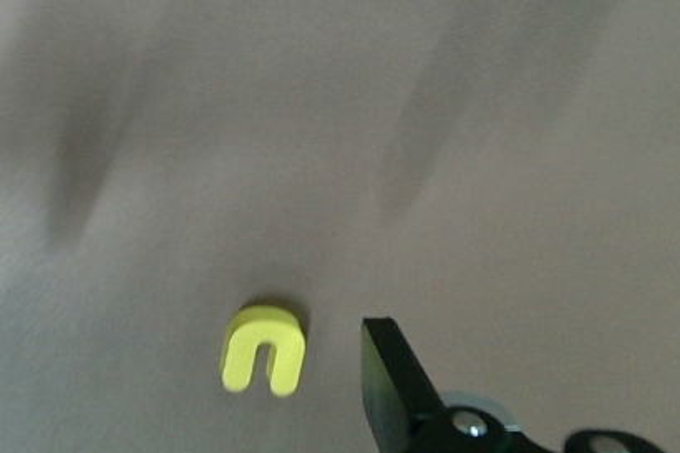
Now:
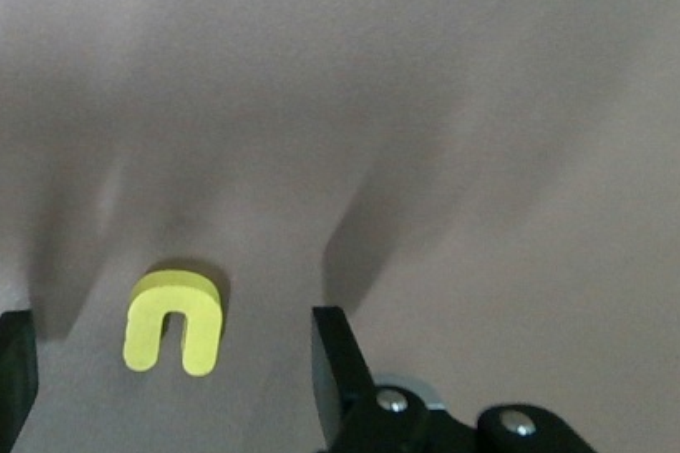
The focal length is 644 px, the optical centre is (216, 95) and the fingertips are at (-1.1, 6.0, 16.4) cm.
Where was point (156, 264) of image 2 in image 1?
[250, 300]
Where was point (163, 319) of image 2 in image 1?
[257, 348]
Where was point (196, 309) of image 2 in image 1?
[284, 340]
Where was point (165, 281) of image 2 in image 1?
[259, 316]
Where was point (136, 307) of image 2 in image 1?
[236, 339]
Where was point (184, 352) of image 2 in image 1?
[273, 375]
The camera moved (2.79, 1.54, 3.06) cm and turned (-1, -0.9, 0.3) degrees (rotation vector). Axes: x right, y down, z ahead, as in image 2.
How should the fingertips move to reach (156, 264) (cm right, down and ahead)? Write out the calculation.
In image 1: (250, 300)
Lens distortion: small
With the camera's turn undone = (250, 300) rotated by (1, 0.9, -0.3) degrees = (261, 288)
Parallax in x = 261 - 156 = 105 px
Pixels from centre = 261 - 216 = 45 px
Depth = (focal length × move right - pixels from centre × move ahead) / parallax = (644 × 2.79 - 45 × 3.06) / 105 = (1796.76 - 137.7) / 105 = 1659.06 / 105 = 15.8 cm
Right of the camera = (x - centre x) × depth / focal length = (156 - 216) × 15.8 / 644 = -1.5 cm
Down from the camera = (y - centre y) × depth / focal length = (264 - 95) × 15.8 / 644 = 4.1 cm
Offset = (right, down, depth) - fingertips = (-1.5, 4.1, 15.8) - (-1.1, 6.0, 16.4) = (-0.4, -1.9, -0.6) cm
Between the fingers? no
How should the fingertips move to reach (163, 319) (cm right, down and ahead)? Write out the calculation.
In image 1: (257, 348)
Lens distortion: small
With the camera's turn undone = (257, 348) rotated by (1, 0.9, -0.3) degrees = (268, 335)
Parallax in x = 268 - 163 = 105 px
Pixels from centre = 268 - 216 = 52 px
Depth = (focal length × move right - pixels from centre × move ahead) / parallax = (644 × 2.79 - 52 × 3.06) / 105 = (1796.76 - 159.12) / 105 = 1637.64 / 105 = 15.6 cm
Right of the camera = (x - centre x) × depth / focal length = (163 - 216) × 15.6 / 644 = -1.3 cm
Down from the camera = (y - centre y) × depth / focal length = (319 - 95) × 15.6 / 644 = 5.4 cm
Offset = (right, down, depth) - fingertips = (-1.3, 5.4, 15.6) - (-1.1, 6.0, 16.4) = (-0.2, -0.6, -0.8) cm
Between the fingers? yes
